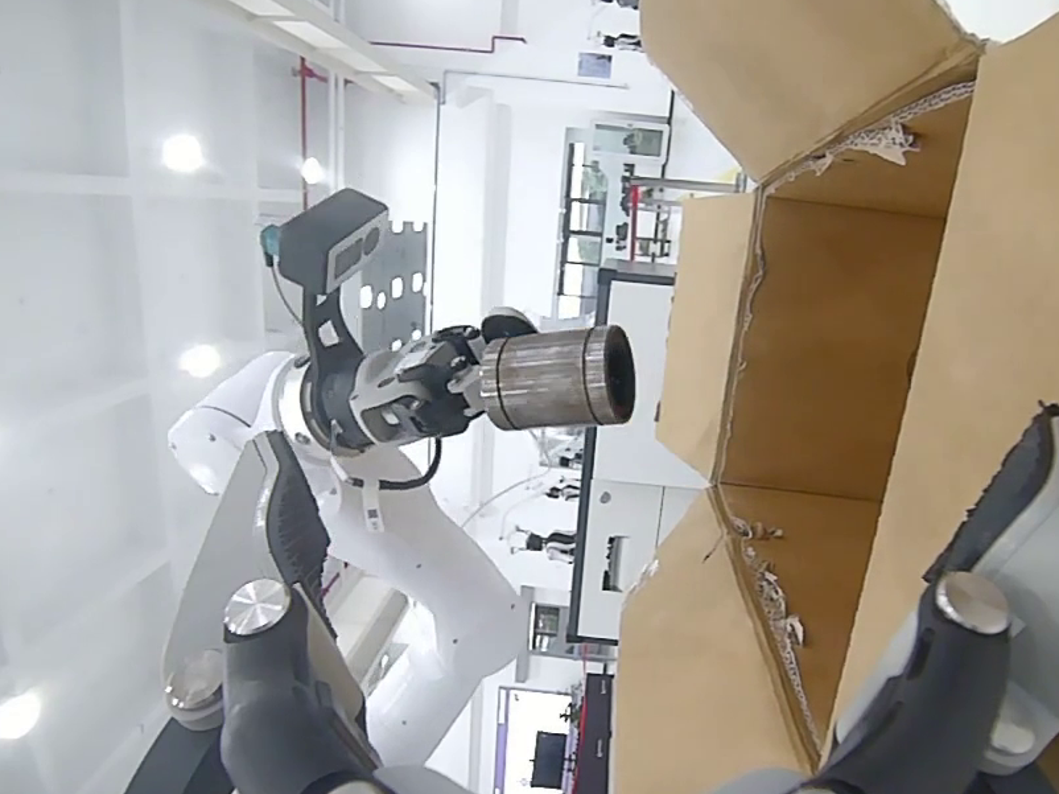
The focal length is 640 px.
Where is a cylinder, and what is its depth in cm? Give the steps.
Position in the image: (567, 374)
Endpoints: (479, 388), (634, 372)
Span in the image = √((634 - 479)² + (388 - 372)²) = 156 px
Real span ≈ 8.5 cm
Distance from the camera = focal length × real span / span in the image = 640 × 8.5 / 156 = 34.9 cm
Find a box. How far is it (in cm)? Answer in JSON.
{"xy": [1042, 219], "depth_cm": 12.4}
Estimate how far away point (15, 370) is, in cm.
323.9
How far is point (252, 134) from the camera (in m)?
4.558
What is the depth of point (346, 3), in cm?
486.6
